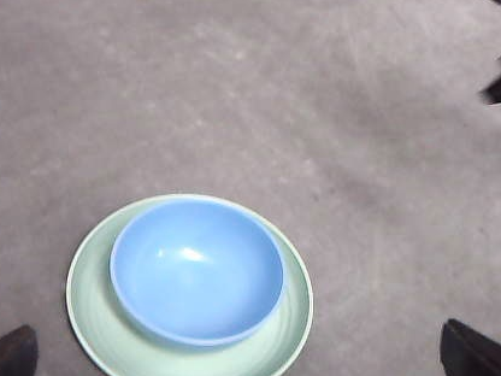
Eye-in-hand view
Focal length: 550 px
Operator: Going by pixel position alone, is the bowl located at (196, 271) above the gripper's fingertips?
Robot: Yes.
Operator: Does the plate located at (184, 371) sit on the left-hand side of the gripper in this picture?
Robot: Yes.
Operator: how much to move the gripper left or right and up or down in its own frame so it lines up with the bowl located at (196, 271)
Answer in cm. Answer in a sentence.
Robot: To center the bowl located at (196, 271) on the tool axis, the gripper moves 4.1cm left and 15.4cm down.
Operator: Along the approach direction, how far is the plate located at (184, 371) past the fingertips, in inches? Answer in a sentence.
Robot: Ignoring sideways offset, the plate located at (184, 371) is ahead of the fingertips along the tool axis by 9.5in.
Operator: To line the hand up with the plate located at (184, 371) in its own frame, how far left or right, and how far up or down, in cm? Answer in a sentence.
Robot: The sideways and vertical offset from the gripper's axis to the plate located at (184, 371) is 4.4cm left and 19.3cm down.
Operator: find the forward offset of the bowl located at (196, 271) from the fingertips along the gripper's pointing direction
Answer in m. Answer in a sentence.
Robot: Along the tool axis, the bowl located at (196, 271) sits beyond the tool tip by 0.332m.
